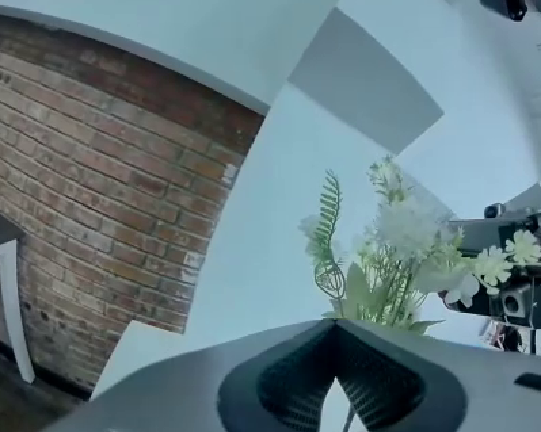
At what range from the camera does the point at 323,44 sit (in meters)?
0.376

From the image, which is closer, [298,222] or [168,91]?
[298,222]

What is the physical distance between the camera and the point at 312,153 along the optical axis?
50.9 centimetres

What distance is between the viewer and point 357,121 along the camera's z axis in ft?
1.638

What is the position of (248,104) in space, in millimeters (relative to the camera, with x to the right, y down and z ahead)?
(-75, -320, 572)

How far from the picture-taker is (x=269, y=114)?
18.94 inches

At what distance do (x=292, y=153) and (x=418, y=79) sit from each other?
37.7 centimetres

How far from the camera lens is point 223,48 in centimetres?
47.3

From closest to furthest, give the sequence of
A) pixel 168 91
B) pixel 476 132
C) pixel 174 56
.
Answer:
pixel 174 56 → pixel 168 91 → pixel 476 132

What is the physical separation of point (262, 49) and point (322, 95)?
21.9 cm

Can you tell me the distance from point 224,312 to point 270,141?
0.452 m

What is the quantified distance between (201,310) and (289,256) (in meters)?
0.273

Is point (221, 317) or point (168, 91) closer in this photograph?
point (221, 317)

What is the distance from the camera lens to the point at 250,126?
651 mm

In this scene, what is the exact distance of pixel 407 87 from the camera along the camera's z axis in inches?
15.15

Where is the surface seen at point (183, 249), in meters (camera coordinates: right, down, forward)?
(-0.286, 0.108, 0.679)

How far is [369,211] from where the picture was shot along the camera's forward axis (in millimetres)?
565

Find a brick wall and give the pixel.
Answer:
[63, 174]
